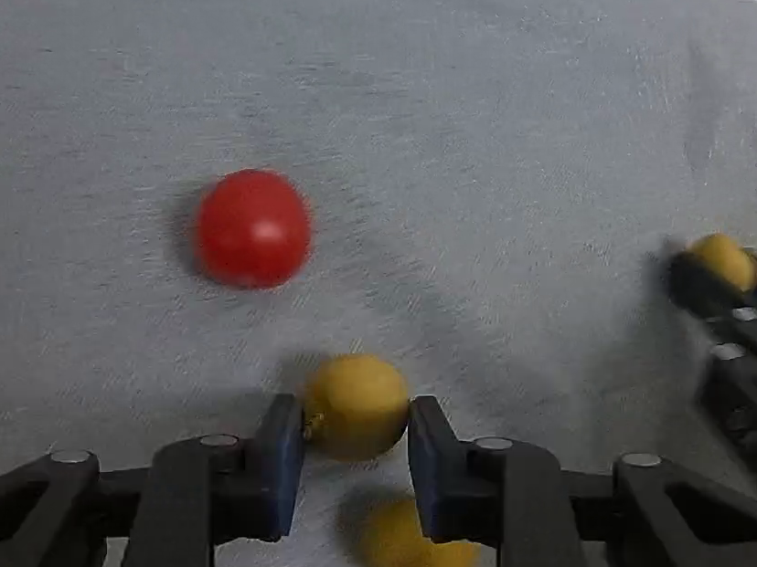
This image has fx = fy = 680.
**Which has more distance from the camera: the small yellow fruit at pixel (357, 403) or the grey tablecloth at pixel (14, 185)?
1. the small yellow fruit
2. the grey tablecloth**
2. the grey tablecloth

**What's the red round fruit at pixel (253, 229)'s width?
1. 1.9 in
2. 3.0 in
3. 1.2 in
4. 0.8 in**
3. 1.2 in

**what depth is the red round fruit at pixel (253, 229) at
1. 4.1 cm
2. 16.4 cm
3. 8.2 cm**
2. 16.4 cm

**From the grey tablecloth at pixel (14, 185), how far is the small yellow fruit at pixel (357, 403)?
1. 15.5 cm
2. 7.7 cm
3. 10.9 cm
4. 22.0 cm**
3. 10.9 cm

